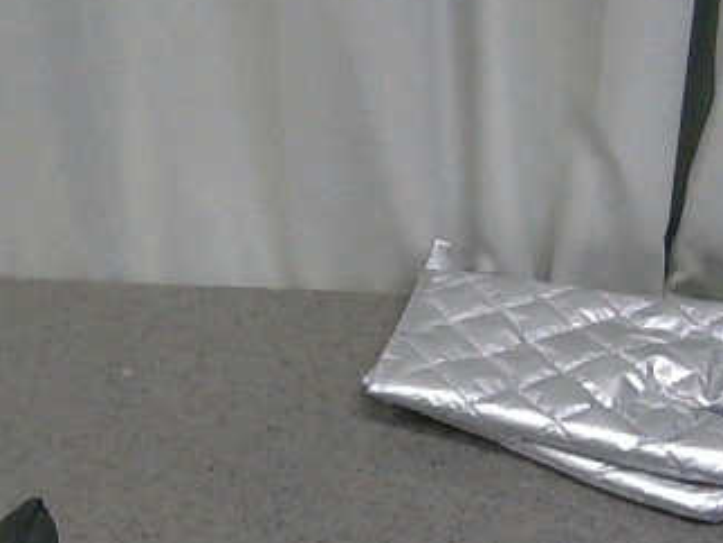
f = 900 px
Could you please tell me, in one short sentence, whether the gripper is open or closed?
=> I can't tell, as only a small dark tip is visible at the lower left edge.
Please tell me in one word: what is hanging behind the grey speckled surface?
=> Curtain
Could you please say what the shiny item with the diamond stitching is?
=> A silver quilted fabric item
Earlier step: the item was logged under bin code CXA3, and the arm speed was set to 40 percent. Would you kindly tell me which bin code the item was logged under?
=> Bin code CXA3
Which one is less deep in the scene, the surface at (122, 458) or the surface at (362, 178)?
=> surface at (122, 458)
